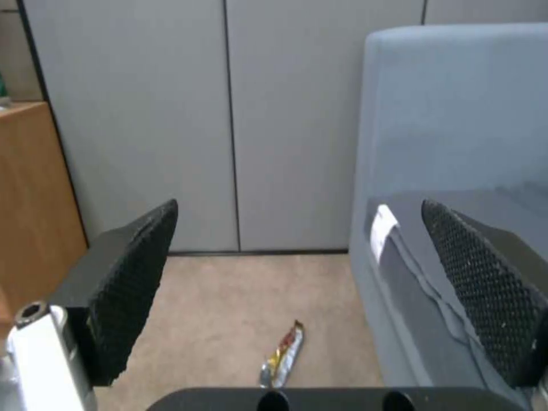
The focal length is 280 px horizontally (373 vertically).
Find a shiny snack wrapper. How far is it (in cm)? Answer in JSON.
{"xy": [277, 369], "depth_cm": 65.7}
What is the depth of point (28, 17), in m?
0.76
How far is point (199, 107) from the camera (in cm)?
85.6
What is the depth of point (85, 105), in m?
0.85
